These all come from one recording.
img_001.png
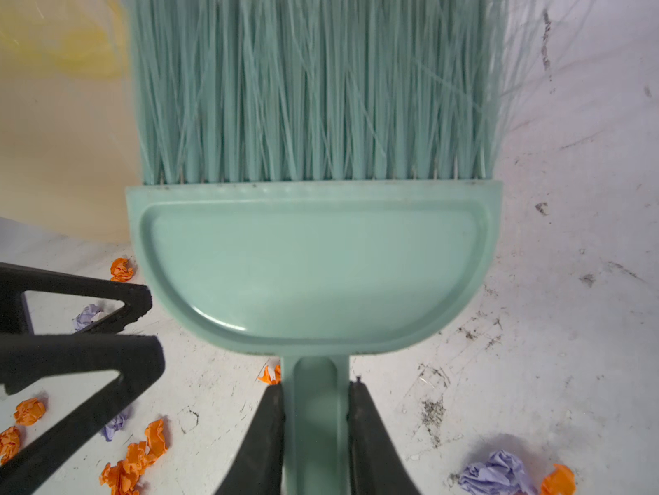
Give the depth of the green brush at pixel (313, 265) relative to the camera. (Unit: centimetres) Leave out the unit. 8.8
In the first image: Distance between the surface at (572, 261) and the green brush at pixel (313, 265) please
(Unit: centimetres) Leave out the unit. 21.9
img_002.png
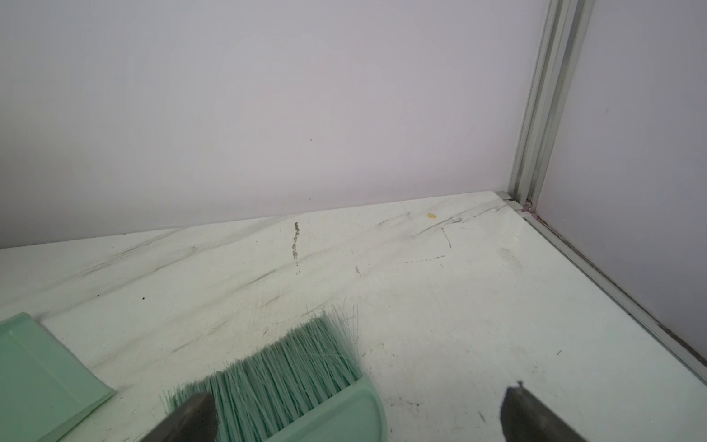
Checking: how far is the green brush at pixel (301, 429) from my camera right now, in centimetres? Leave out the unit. 18.6
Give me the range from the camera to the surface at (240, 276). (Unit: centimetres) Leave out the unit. 31.1
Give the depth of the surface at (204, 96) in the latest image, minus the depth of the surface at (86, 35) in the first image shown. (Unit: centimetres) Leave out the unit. 16.3
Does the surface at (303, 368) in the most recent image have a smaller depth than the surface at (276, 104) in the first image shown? no
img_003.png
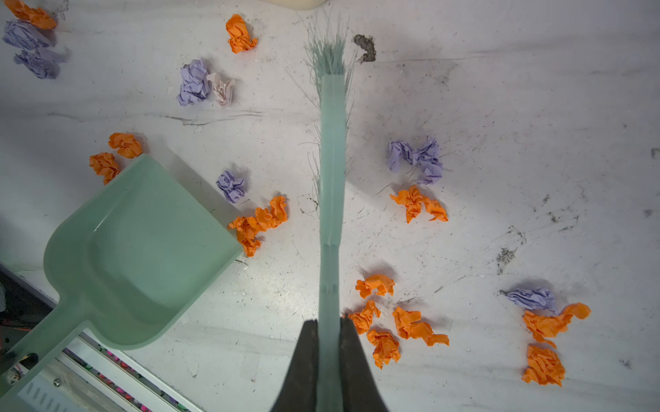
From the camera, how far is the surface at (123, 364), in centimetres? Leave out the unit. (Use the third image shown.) 29.2
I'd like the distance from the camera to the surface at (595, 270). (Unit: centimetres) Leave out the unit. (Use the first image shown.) 20.7
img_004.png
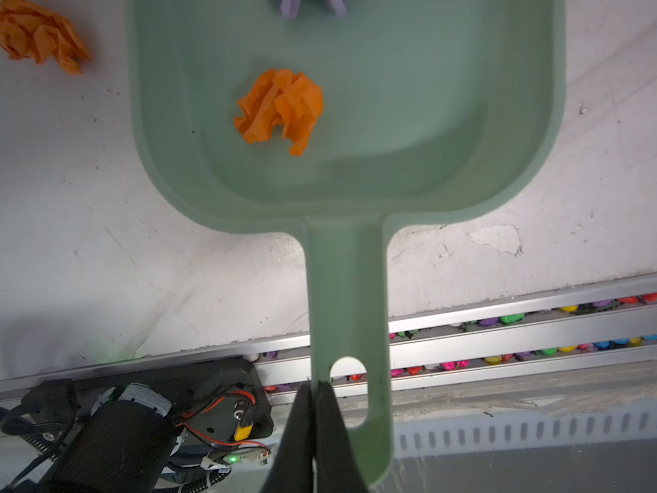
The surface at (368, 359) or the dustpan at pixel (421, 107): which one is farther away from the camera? dustpan at pixel (421, 107)
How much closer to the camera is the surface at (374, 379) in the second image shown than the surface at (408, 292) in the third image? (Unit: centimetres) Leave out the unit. 3.9
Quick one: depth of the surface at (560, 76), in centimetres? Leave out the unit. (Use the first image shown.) 25.4
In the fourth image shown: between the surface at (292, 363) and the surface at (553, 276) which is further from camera surface at (292, 363)
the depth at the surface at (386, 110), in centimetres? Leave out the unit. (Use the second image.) 39.5
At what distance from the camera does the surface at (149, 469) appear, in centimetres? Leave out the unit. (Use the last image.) 16.3
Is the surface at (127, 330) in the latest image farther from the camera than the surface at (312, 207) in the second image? no
